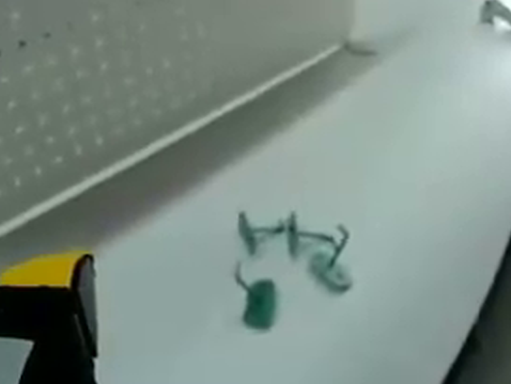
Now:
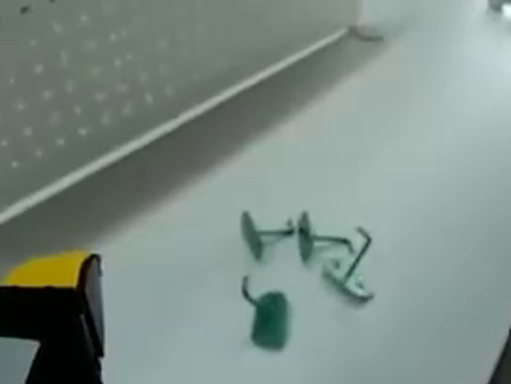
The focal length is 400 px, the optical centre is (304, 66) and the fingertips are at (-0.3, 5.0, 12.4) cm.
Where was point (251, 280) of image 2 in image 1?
[244, 269]
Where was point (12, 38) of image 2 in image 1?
[34, 59]
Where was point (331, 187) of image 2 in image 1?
[319, 190]
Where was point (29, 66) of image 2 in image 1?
[50, 84]
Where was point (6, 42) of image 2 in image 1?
[29, 62]
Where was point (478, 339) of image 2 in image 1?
[445, 323]
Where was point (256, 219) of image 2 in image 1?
[251, 218]
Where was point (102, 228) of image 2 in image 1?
[114, 227]
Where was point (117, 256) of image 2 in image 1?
[122, 254]
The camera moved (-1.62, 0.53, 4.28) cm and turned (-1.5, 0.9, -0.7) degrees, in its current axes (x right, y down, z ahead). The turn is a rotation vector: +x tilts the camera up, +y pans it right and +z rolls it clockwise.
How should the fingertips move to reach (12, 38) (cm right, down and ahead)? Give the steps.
Same point in image 1: (34, 59)
Lens distortion: too large to triangulate
Depth by eye ≈ 25.0 cm
Right of the camera ≈ -22.7 cm
Down from the camera ≈ -2.1 cm
Offset = (right, down, depth) - fingertips = (-22.7, -2.1, 25.0) - (-0.3, 5.0, 12.4) = (-22.4, -7.1, 12.6) cm
Would the fingertips close on that exact spot? no
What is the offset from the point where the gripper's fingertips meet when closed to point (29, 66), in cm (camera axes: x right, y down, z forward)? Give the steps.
Same point in image 1: (50, 84)
Lens distortion: too large to triangulate
Depth by eye ≈ 26.9 cm
Right of the camera ≈ -22.3 cm
Down from the camera ≈ 0.1 cm
Offset = (right, down, depth) - fingertips = (-22.3, 0.1, 26.9) - (-0.3, 5.0, 12.4) = (-22.0, -4.9, 14.5) cm
Would the fingertips close on that exact spot? no
